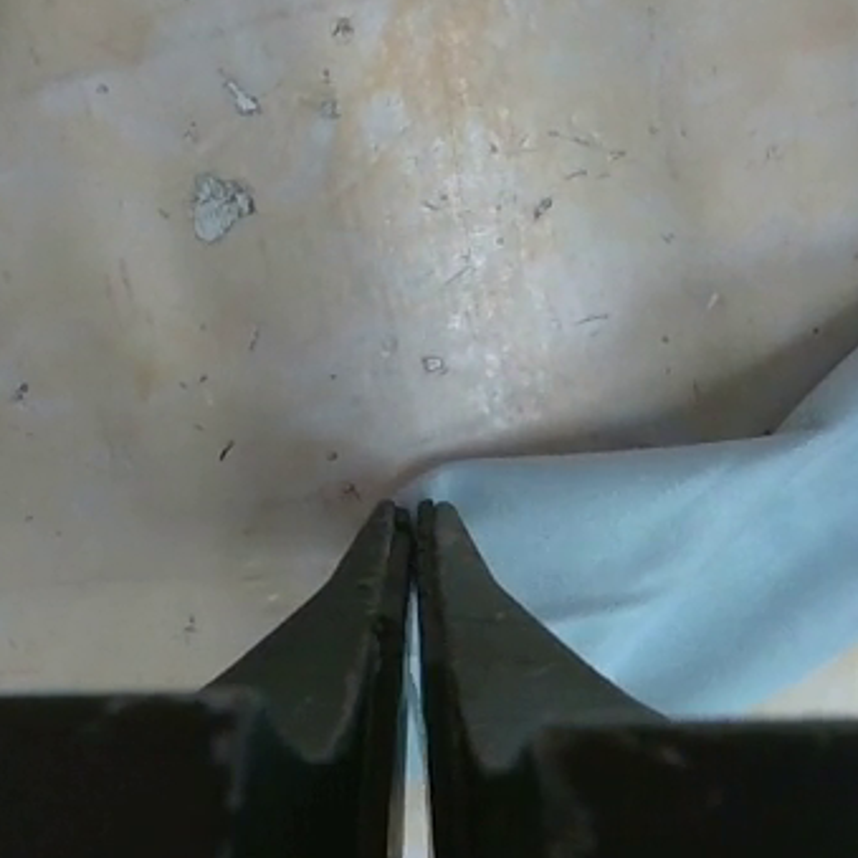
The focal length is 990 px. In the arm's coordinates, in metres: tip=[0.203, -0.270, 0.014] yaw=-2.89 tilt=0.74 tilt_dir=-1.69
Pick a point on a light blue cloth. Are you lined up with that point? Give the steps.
Light blue cloth: at (806, 527)
Where the gripper would land, going straight down: (408, 520)
Error right in the image ≈ 0.074 m
Error up in the image ≈ -0.008 m
Image right, in the arm's axes = (cos(yaw), sin(yaw)) = (cos(-2.89), sin(-2.89)) = (-0.969, -0.249)
Image up, in the arm's axes = (-sin(yaw), cos(yaw)) = (0.249, -0.969)
Move = error right * image right + error up * image up = 0.074 * (-0.969, -0.249) + (-0.008) * (0.249, -0.969) = (-0.074, -0.011) m
New position = tip + move = (0.203, -0.270) + (-0.074, -0.011) = (0.129, -0.281) m
Length of the move = sqrt((-0.074)^2 + (-0.011)^2) = 0.075 m
Lined up (within 0.02 m)? 0.075 >= 0.02, so no
